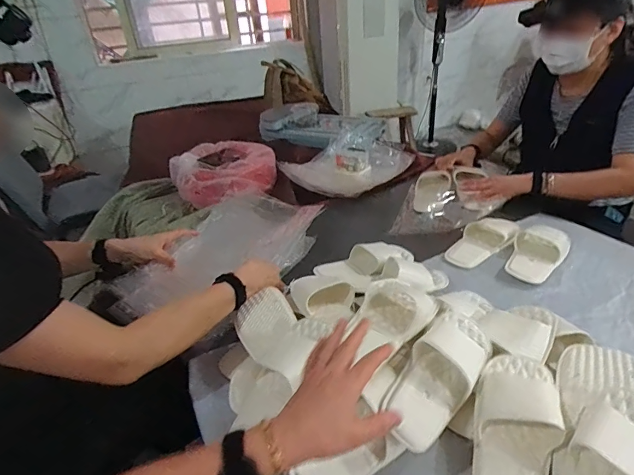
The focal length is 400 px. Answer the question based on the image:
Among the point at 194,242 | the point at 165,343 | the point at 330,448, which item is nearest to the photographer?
the point at 330,448

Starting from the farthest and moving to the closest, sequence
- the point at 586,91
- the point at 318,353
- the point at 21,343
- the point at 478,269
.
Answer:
the point at 586,91
the point at 478,269
the point at 21,343
the point at 318,353

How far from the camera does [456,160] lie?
125.2 cm

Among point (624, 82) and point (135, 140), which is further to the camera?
point (135, 140)

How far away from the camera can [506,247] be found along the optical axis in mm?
920

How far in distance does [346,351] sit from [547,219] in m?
0.806

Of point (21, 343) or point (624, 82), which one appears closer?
point (21, 343)

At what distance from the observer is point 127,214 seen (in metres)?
1.253

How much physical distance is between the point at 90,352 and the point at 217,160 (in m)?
0.825

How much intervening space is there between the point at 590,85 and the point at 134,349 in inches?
50.12

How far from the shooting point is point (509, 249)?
2.999 feet

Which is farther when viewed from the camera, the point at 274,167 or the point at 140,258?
the point at 274,167

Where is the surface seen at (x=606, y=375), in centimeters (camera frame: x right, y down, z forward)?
(40.1, 19.2, 55.6)

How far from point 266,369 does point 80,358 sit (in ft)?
0.843

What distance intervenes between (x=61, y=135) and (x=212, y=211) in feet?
6.306

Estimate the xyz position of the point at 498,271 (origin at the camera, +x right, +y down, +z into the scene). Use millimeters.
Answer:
(392, 74, 865)

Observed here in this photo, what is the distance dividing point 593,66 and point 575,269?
23.30 inches

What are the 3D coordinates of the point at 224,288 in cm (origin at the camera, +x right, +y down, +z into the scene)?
(-15.9, 8.8, 69.3)

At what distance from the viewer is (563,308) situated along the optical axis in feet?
2.486

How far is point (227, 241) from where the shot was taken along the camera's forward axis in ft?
3.172

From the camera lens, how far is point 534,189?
3.525ft

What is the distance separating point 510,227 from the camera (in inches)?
38.13

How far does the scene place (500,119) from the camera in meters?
1.408
